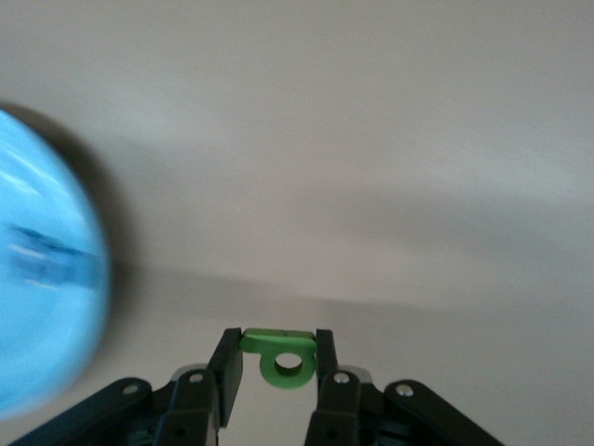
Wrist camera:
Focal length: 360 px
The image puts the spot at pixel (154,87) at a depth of 209 millimeters.
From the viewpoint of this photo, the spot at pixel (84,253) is 212 millimeters away.
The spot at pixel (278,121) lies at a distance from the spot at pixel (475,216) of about 129 millimeters.
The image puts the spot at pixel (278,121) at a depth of 208 millimeters.
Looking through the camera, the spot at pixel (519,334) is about 221 millimeters away.
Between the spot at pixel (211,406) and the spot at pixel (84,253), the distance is 157 millimeters.
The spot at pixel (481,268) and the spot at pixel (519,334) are 50 millimeters apart.
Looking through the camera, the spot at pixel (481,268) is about 216 millimeters away.
